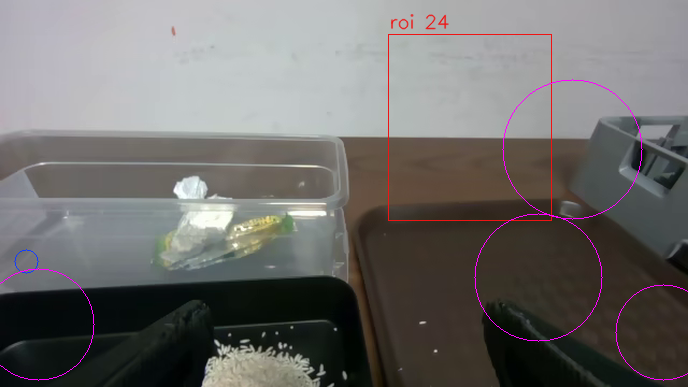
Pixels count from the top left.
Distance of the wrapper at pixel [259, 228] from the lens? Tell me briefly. About 286 mm from the camera.
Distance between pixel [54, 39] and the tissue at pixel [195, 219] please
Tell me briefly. I'd say 413 mm.
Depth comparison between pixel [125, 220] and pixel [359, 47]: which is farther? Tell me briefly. Pixel [359, 47] is further.
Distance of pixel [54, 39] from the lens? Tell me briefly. The camera is 473 mm from pixel [54, 39].
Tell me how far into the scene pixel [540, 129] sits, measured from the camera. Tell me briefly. About 627 mm.
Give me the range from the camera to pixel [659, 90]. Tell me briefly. It's roughly 617 mm from the lens.
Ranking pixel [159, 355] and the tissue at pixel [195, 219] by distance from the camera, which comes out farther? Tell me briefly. It would be the tissue at pixel [195, 219].
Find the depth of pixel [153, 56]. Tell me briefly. It's roughly 497 mm from the lens.
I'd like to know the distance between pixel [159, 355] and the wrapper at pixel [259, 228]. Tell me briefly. It comes to 215 mm.
